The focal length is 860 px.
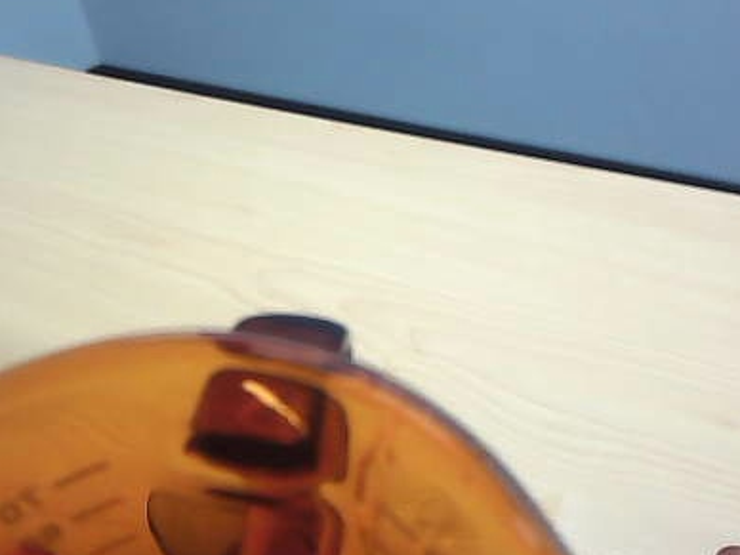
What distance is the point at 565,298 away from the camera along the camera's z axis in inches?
19.64

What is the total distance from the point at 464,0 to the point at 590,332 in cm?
132.8

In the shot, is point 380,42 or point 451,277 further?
point 380,42

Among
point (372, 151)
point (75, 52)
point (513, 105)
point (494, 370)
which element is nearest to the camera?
point (494, 370)

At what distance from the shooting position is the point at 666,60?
1.575 meters

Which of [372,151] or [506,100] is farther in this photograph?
[506,100]

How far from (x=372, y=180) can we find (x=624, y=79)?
3.768 feet

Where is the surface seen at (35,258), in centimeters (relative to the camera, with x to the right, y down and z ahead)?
(-23.1, -1.3, 58.8)

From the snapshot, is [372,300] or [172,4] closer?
[372,300]

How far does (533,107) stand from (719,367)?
4.524 ft

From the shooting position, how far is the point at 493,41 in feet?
5.607

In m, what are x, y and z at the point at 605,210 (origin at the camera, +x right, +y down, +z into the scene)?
(0.148, -0.042, 0.563)

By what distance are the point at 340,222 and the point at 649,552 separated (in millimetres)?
299

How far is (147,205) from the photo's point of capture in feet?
2.064

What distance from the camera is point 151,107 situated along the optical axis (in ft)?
2.489

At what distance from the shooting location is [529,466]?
1.334 feet

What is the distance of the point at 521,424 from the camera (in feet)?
1.403

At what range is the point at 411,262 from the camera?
0.542m

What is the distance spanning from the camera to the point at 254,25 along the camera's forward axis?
1.959 m

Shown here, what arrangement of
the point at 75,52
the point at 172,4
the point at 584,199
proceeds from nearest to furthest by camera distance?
the point at 584,199 < the point at 172,4 < the point at 75,52

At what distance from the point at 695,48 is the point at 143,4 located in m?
1.254

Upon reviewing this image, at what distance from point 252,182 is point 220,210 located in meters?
0.040

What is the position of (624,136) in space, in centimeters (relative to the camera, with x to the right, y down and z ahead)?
(48.2, -26.7, 170.4)
